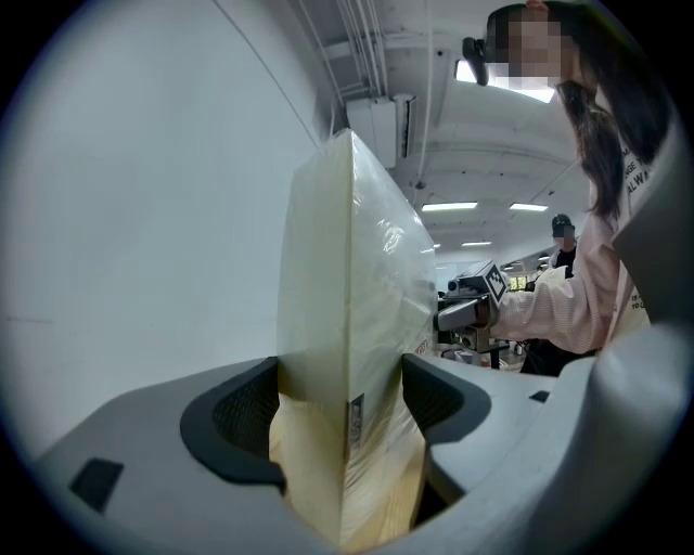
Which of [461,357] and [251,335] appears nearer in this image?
[251,335]

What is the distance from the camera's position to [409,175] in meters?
2.97

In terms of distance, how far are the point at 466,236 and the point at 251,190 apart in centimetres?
720.9

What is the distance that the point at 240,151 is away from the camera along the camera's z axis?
15.89 inches

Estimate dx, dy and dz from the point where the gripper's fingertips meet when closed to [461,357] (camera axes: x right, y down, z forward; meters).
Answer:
(1.168, 0.776, 1.265)

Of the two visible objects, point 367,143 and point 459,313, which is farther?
point 367,143

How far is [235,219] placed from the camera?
0.43m

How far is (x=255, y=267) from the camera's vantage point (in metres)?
0.51

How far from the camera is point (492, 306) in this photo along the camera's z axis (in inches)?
7.49

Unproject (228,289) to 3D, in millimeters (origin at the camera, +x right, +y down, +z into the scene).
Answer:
(-333, 38, 402)

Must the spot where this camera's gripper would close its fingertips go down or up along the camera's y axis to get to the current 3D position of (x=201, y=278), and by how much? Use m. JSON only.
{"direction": "up", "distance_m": 0.050}

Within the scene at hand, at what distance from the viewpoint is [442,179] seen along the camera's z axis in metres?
3.04

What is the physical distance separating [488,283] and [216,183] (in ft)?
2.11

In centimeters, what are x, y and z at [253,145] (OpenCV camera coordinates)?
(-33.9, -47.6, 45.3)

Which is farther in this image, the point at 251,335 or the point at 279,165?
the point at 279,165

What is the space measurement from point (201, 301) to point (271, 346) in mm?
329

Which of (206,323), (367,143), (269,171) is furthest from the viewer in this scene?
(367,143)

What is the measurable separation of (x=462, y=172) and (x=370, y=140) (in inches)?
103.83

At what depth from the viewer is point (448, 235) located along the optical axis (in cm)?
563.6

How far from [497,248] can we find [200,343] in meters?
7.88

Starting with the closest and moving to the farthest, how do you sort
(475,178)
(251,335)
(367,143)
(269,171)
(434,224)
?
(251,335)
(269,171)
(367,143)
(475,178)
(434,224)

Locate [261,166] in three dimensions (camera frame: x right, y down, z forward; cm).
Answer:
(-32.3, -42.1, 51.5)

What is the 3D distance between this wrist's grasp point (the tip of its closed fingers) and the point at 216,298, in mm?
432

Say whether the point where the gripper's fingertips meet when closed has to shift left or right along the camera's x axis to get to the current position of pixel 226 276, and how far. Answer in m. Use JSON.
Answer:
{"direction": "left", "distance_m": 0.344}

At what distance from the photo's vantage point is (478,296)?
7.88 inches

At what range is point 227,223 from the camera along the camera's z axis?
397mm

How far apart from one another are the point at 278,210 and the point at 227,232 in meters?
0.29
